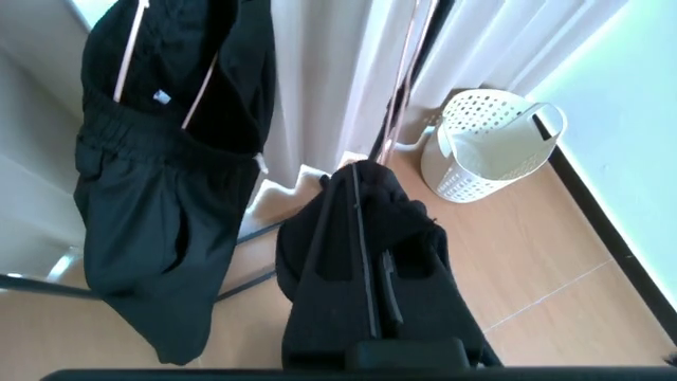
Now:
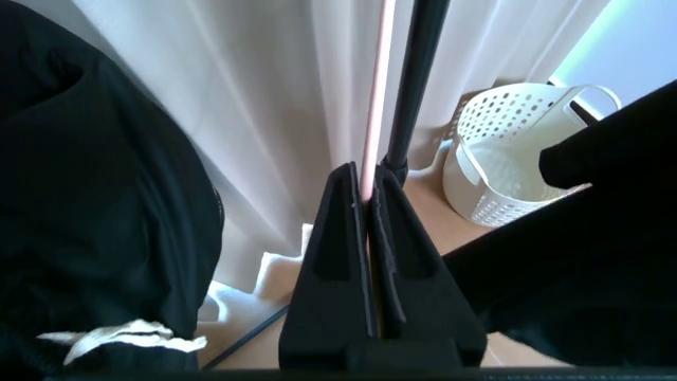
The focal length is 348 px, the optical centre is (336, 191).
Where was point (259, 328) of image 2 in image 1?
[249, 237]
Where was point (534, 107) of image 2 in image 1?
[506, 113]
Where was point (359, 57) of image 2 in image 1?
[387, 33]
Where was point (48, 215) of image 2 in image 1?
[233, 59]
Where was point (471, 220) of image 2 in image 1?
[436, 192]
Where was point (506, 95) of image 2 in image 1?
[487, 98]
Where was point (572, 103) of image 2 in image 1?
[534, 115]
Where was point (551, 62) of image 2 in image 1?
[529, 82]
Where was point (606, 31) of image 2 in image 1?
[574, 67]
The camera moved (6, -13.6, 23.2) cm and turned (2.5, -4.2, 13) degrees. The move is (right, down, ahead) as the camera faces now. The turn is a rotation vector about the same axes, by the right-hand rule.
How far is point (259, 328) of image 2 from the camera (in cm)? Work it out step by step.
Same point in image 1: (249, 237)
Lens distortion: small
Corrected for the turn = (249, 237) rotated by (-2.5, 4.2, -13) degrees = (289, 267)
Parallax in y = 267 - 328 = -61 px
Pixels from centre = 267 - 191 = 76 px
Depth = (focal length * move down - pixels from centre * move ahead) / parallax = (348 * (-13.6) - 76 * 23.2) / (-61) = (-4732.8 - 1763.2) / (-61) = -6496 / (-61) = 106.5 cm
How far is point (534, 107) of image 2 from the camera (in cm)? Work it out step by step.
Same point in image 1: (506, 113)
Lens distortion: small
Corrected for the turn = (506, 113) rotated by (-2.5, 4.2, -13) degrees = (515, 86)
Parallax in y = 86 - 107 = -21 px
Pixels from centre = 86 - 191 = -105 px
Depth = (focal length * move down - pixels from centre * move ahead) / parallax = (348 * (-13.6) - (-105) * 23.2) / (-21) = (-4732.8 - (-2436)) / (-21) = -2296.8 / (-21) = 109.4 cm
